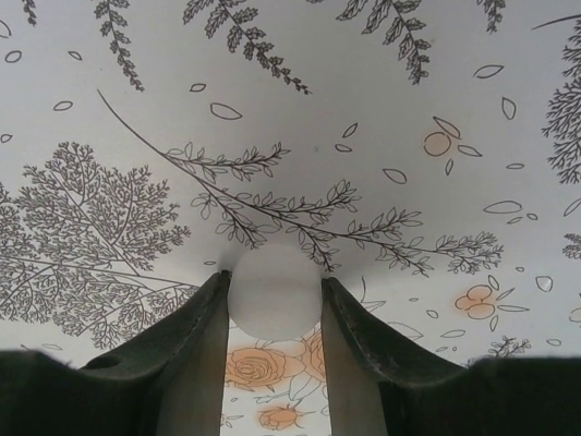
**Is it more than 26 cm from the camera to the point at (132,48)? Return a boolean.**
False

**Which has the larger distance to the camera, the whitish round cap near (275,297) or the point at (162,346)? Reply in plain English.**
Checking the whitish round cap near (275,297) against the point at (162,346), the farther from the camera turns out to be the whitish round cap near (275,297).

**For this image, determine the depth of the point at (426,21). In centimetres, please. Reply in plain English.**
The z-distance from the camera to the point at (426,21) is 10.2 cm.

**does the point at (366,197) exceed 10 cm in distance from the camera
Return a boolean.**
True

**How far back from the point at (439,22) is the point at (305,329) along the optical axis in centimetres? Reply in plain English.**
With the point at (439,22) set to zero depth, the point at (305,329) sits at 4.0 cm.

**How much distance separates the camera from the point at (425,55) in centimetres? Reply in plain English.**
The distance between the camera and the point at (425,55) comes out to 10.7 cm.

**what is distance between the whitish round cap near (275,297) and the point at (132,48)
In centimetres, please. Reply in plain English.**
The actual distance between the whitish round cap near (275,297) and the point at (132,48) is close to 8.1 cm.

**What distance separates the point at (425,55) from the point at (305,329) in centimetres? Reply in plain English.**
The actual distance between the point at (425,55) and the point at (305,329) is close to 9.0 cm.

